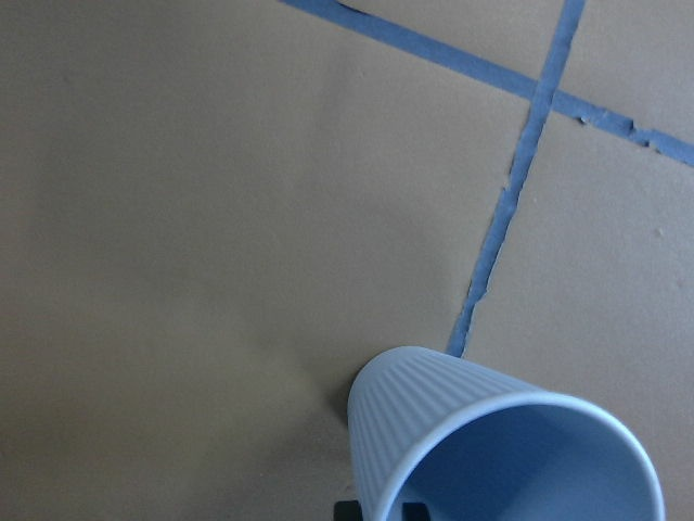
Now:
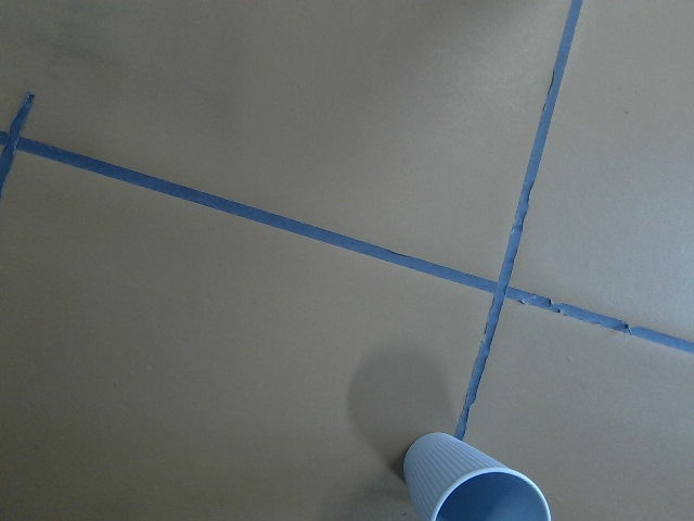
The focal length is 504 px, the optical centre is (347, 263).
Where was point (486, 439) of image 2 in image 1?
[502, 364]
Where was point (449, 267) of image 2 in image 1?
[449, 44]
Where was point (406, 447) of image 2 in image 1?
[354, 371]
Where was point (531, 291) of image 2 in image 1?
[600, 103]
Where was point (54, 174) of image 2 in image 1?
out of view
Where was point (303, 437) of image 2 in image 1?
[162, 341]
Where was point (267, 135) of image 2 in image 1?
out of view
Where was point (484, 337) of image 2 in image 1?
[508, 180]
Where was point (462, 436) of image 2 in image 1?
[458, 355]
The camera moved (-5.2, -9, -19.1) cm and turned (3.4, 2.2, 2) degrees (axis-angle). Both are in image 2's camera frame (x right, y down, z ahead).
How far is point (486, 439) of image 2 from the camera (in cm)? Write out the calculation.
Same point in image 1: (502, 364)
Lens distortion: small
Without the rotation = (502, 364) rotated by (-3.4, -2.2, -2) degrees = (487, 389)
Shift in y = 389 - 439 = -50 px
Pixels from centre = 389 - 263 = 126 px
Depth = (focal length * move down - pixels from centre * move ahead) / shift = (504 * (-9) - 126 * (-19.1)) / (-50) = (-4536 - (-2406.6)) / (-50) = -2129.4 / (-50) = 42.6 cm
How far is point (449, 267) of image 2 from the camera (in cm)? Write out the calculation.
Same point in image 1: (449, 44)
Lens distortion: small
Without the rotation = (449, 44) rotated by (-3.4, -2.2, -2) degrees = (420, 77)
Shift in y = 77 - 267 = -190 px
Pixels from centre = 77 - 263 = -186 px
Depth = (focal length * move down - pixels from centre * move ahead) / shift = (504 * (-9) - (-186) * (-19.1)) / (-190) = (-4536 - 3552.6) / (-190) = -8088.6 / (-190) = 42.6 cm
